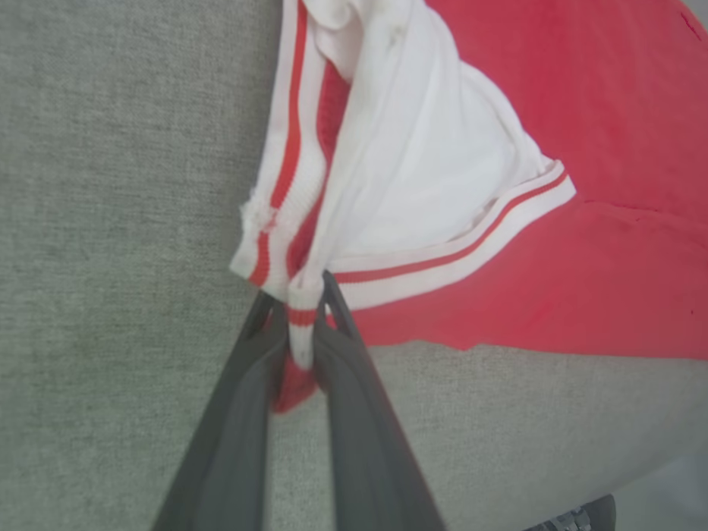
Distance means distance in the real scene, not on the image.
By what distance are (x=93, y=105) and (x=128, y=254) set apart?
0.047 metres

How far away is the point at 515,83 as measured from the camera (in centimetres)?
18.1

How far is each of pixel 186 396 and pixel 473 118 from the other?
0.442 ft

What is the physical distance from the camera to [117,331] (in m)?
0.109

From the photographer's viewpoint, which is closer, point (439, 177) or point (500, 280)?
point (439, 177)

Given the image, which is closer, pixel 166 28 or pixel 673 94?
pixel 166 28

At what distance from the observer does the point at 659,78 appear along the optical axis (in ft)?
0.797

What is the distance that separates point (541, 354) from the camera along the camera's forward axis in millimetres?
206

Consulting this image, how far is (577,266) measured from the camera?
20.8 centimetres

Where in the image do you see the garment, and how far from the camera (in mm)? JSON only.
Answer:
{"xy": [592, 145], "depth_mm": 211}

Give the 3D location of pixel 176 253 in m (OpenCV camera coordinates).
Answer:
(-0.058, -0.004, 0.116)

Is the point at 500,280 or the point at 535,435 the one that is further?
the point at 535,435

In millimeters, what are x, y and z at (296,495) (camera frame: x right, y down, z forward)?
(-23, 92, 149)

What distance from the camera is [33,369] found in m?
0.099

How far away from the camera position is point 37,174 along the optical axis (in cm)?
9.7

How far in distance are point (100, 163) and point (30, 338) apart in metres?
0.056

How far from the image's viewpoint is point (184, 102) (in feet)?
0.377

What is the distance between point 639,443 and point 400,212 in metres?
0.281
